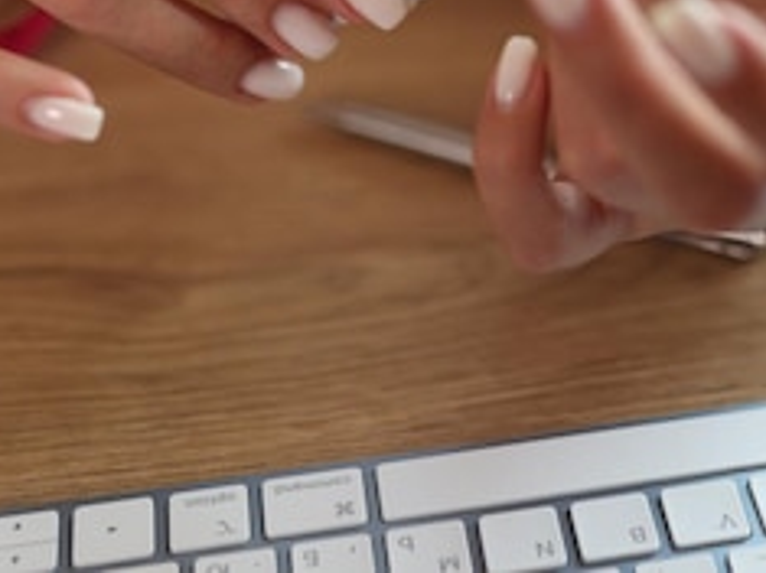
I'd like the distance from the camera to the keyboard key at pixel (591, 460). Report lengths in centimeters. 62 centimeters
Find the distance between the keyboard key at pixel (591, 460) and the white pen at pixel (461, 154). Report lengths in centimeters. 11 centimeters
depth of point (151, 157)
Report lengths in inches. 28 inches
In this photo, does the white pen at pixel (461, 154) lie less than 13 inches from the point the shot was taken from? nope
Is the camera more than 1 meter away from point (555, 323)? nope
